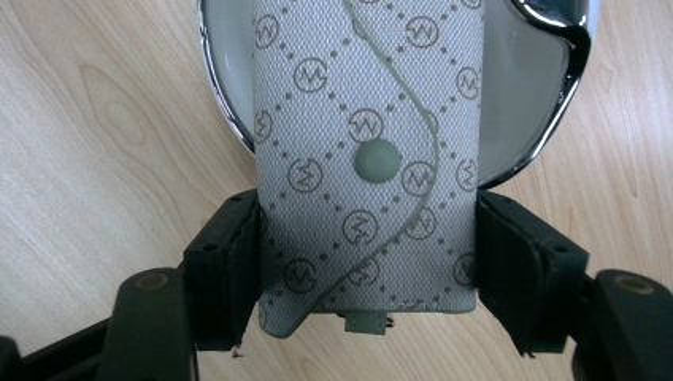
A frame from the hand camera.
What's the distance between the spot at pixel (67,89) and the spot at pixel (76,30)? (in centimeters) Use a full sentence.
From the spot at pixel (67,89) to the spot at pixel (76,30) it is 2.9cm.
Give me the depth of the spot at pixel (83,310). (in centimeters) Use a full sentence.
The depth of the spot at pixel (83,310) is 19.4cm.
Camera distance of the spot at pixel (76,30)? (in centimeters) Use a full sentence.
From where the picture was taken, the spot at pixel (76,30) is about 16.5cm away.
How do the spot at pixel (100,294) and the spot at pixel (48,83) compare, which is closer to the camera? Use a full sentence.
Of the spot at pixel (100,294) and the spot at pixel (48,83), nearest the camera position is the spot at pixel (48,83).
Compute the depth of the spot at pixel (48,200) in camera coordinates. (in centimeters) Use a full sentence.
The camera is separated from the spot at pixel (48,200) by 17.8cm.
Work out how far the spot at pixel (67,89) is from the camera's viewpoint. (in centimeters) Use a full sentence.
The spot at pixel (67,89) lies at roughly 16.9cm from the camera.
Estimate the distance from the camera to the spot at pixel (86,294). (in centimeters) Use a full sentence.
The distance between the lens and the spot at pixel (86,294) is 19.3cm.
